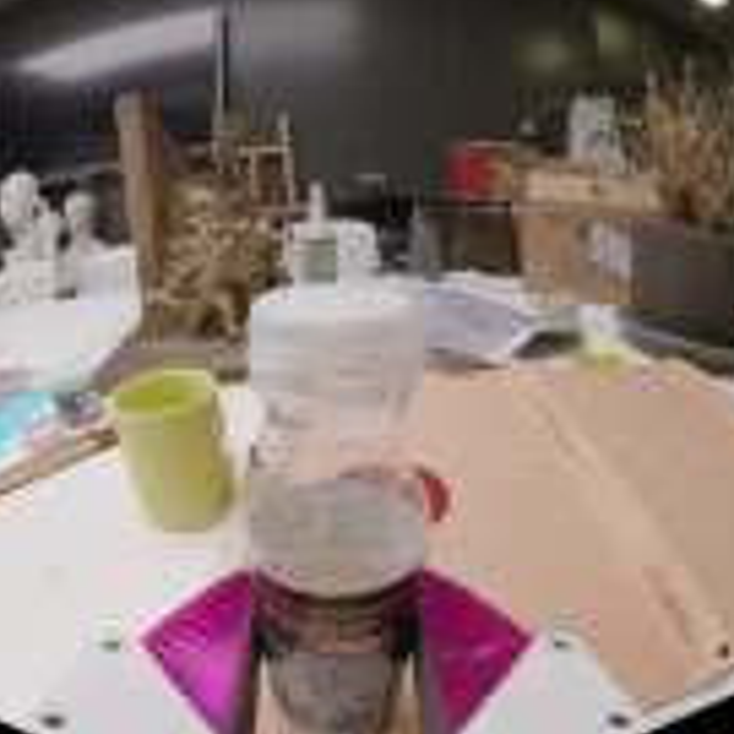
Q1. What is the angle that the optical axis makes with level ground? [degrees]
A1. 22

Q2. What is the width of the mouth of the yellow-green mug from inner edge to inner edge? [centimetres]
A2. 7

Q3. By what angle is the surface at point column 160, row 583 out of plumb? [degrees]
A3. 90

